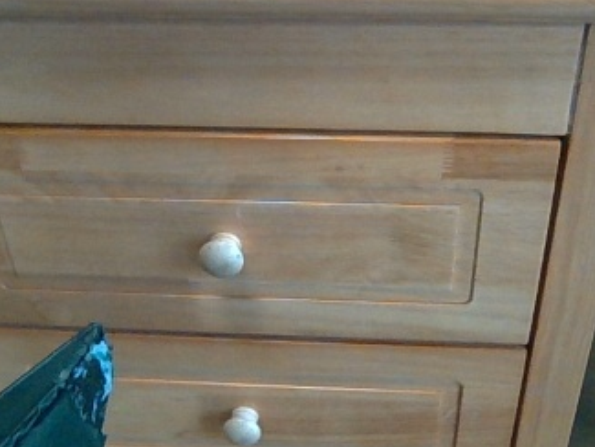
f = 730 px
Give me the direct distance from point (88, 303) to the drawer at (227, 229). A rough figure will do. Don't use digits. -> Eleven centimetres.
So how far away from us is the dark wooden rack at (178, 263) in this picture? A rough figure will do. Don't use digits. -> Not in this picture.
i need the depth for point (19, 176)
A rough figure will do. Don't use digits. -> Forty-two centimetres.
